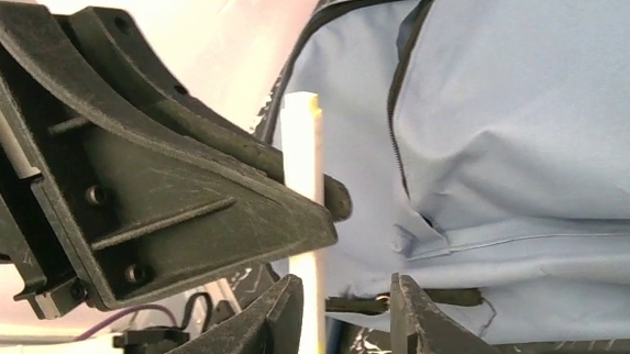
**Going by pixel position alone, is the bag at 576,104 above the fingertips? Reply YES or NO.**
YES

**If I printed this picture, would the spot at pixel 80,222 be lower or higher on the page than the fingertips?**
higher

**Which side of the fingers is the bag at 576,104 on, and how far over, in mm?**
102mm to the right

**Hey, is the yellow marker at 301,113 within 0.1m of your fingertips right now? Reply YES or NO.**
YES

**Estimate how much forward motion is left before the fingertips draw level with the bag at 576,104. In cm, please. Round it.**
about 9cm

